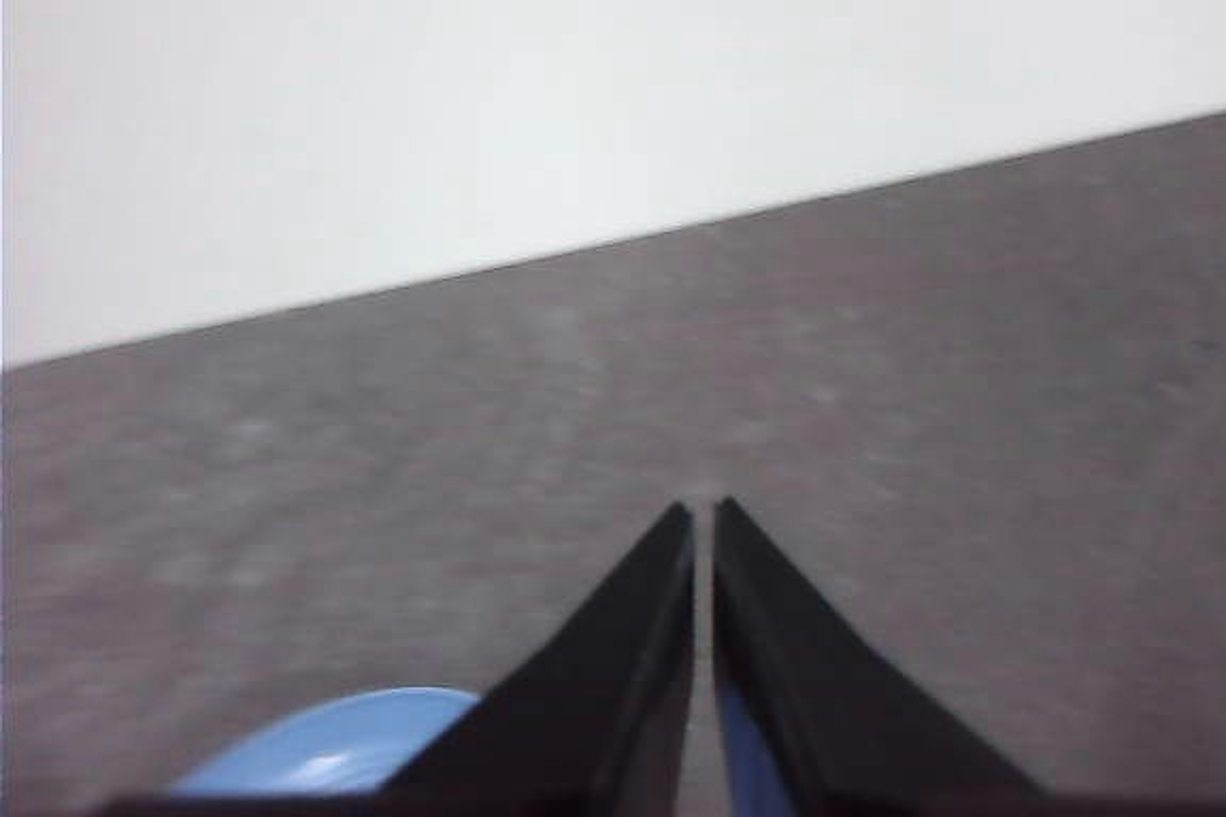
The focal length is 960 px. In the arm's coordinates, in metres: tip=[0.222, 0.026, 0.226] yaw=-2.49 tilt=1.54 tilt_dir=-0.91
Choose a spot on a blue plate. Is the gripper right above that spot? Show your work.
Blue plate: at (333, 747)
Spot straight below the gripper: below the image
Gap right in the image ≈ -0.204 m
Gap up in the image ≈ 0.174 m
Image right, in the arm's axes = (cos(yaw), sin(yaw)) = (cos(-2.49), sin(-2.49)) = (-0.795, -0.606)
Image up, in the arm's axes = (-sin(yaw), cos(yaw)) = (0.606, -0.795)
Move = gap right · image right + gap up · image up = -0.204 · (-0.795, -0.606) + 0.174 · (0.606, -0.795) = (0.268, -0.015) m
New position = tip + move = (0.222, 0.026) + (0.268, -0.015) = (0.490, 0.011) m
Length of the move = √(0.268² + (-0.015)²) = 0.268 m
Lined up (within 0.02 m)? 0.268 ≥ 0.02, so no
